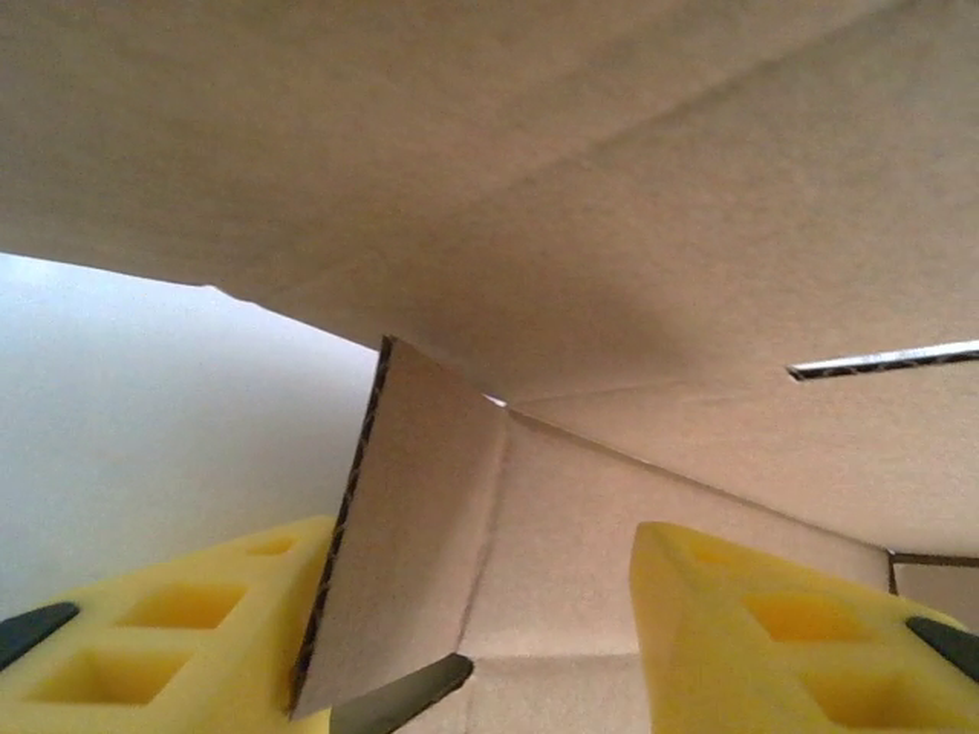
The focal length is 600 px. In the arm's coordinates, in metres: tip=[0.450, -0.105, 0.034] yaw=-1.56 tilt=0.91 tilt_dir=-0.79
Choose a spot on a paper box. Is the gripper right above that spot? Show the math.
Paper box: pixel (478, 561)
Going straight down, the gripper lands at: (458, 541)
Error right in the picture ≈ 0.011 m
Error up in the picture ≈ -0.006 m
Picture right, in the arm's axes = (cos(yaw), sin(yaw)) = (cos(-1.56), sin(-1.56)) = (0.011, -1.000)
Picture up, in the arm's axes = (-sin(yaw), cos(yaw)) = (1.000, 0.011)
Move = error right * picture right + error up * picture up = 0.011 * (0.011, -1.000) + (-0.006) * (1.000, 0.011) = (-0.006, -0.011) m
New position = tip + move = (0.450, -0.105) + (-0.006, -0.011) = (0.444, -0.116) m
Length of the move = sqrt((-0.006)^2 + (-0.011)^2) = 0.013 m
Lined up (within 0.02 m)? 0.013 < 0.02, so yes
